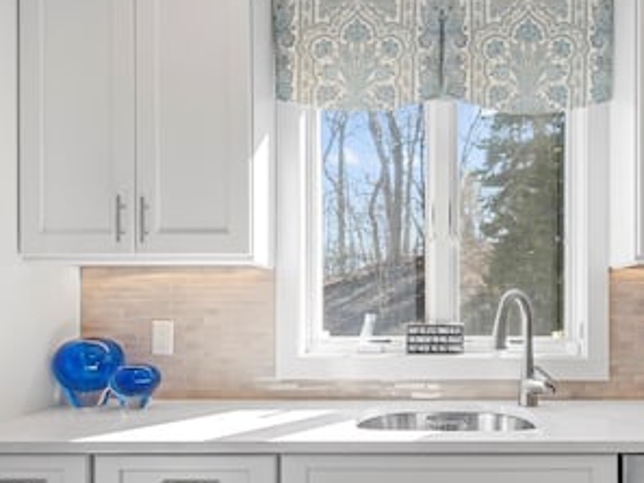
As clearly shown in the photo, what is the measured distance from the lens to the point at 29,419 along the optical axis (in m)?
2.51

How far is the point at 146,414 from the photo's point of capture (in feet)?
8.47

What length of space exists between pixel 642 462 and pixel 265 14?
1.81 meters

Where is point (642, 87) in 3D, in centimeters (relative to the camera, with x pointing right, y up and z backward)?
(93, 45, -239)

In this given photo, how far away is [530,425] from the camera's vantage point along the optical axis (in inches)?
93.7

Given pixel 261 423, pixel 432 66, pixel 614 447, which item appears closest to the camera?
pixel 614 447

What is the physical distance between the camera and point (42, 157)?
2.62 metres

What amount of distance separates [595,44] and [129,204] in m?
1.56

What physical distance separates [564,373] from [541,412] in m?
0.26

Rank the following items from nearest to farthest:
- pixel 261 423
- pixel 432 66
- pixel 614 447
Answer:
1. pixel 614 447
2. pixel 261 423
3. pixel 432 66

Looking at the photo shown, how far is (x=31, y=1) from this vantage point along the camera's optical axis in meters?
2.64

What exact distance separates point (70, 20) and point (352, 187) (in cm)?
101

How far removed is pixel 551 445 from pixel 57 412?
1.49m

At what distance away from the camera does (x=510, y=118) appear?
290 centimetres

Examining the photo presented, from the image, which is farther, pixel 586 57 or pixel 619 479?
pixel 586 57

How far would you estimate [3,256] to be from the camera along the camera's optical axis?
253 centimetres

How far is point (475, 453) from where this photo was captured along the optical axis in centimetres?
203

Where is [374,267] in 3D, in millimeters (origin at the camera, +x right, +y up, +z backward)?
(186, -92, -2944)

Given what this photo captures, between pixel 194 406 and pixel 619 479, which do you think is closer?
pixel 619 479

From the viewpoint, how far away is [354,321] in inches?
116

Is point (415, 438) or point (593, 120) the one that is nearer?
point (415, 438)

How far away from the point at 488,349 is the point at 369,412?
21.0 inches

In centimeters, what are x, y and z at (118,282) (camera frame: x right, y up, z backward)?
(-68, -14, -294)
